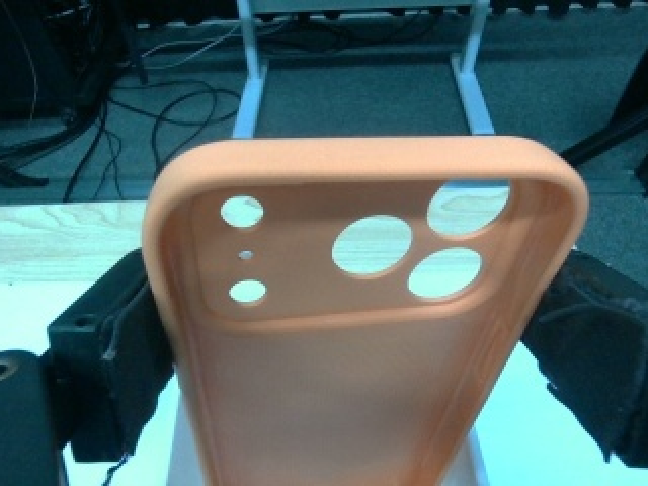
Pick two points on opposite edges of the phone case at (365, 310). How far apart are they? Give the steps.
True span ≈ 6.7 cm
Endpoints: (160, 310), (531, 310)
Span in the image = 531 − 160 = 371 px
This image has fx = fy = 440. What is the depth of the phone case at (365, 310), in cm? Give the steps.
Depth = focal length × true span ÷ span in the image = 440 × 6.7 ÷ 371 = 7.9 cm
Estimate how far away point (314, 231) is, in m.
0.074
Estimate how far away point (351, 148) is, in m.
0.064
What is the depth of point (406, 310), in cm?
8.7
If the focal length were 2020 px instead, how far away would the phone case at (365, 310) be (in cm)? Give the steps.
Depth = focal length × true span ÷ span in the image = 2020 × 6.7 ÷ 371 = 36.5 cm
